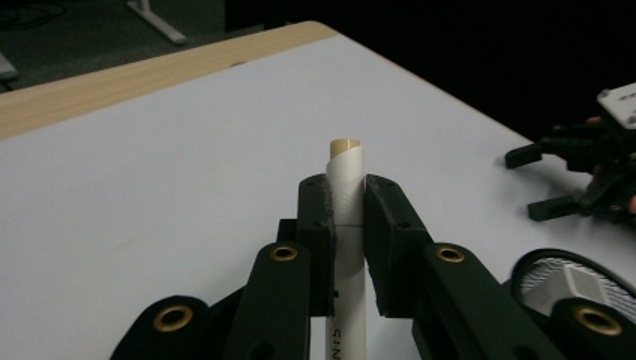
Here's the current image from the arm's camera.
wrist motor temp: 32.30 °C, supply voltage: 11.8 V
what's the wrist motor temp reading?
The wrist motor temp reads 32.30 °C.
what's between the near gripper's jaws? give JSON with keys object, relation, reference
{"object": "white pen-like stick with a tan end", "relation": "between", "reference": "black gripper jaws"}
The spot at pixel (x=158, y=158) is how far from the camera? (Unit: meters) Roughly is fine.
around 0.29 m
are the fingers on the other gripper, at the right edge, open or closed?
open
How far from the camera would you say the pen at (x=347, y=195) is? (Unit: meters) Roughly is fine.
around 0.10 m
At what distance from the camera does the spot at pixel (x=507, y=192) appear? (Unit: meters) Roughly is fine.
around 0.37 m
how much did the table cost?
can't tell from the photo
